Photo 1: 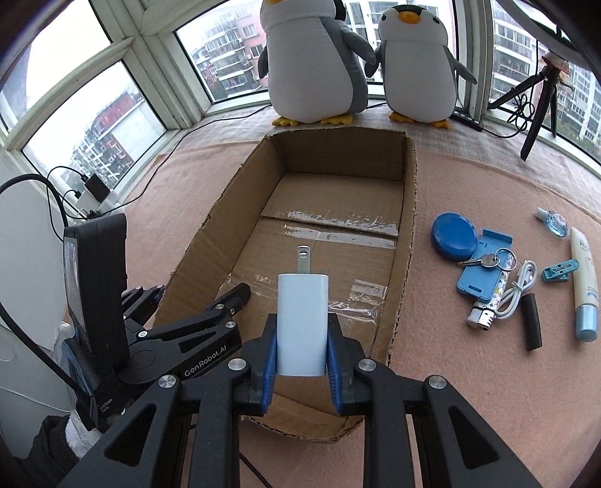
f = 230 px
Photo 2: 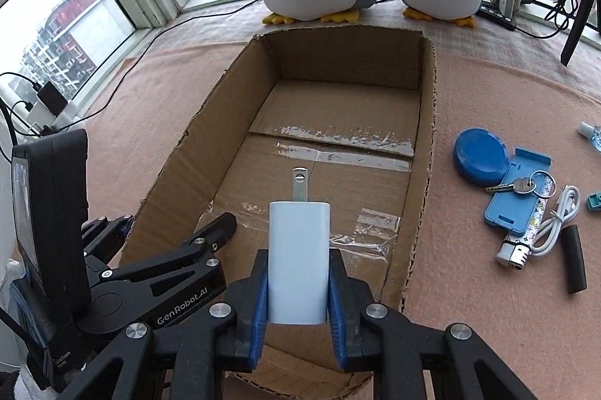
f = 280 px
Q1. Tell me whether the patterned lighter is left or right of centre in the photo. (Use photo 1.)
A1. Right

